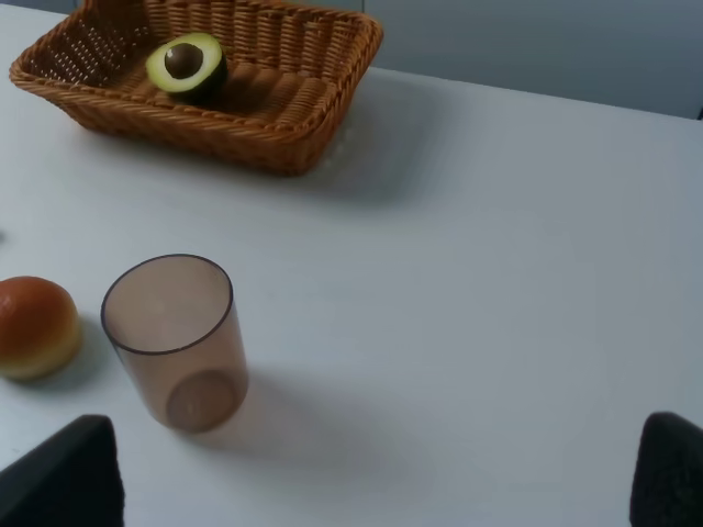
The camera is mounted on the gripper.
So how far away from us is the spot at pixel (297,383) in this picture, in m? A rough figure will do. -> 0.43 m.
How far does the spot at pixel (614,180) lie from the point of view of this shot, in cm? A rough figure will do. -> 55 cm.
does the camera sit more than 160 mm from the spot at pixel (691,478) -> No.
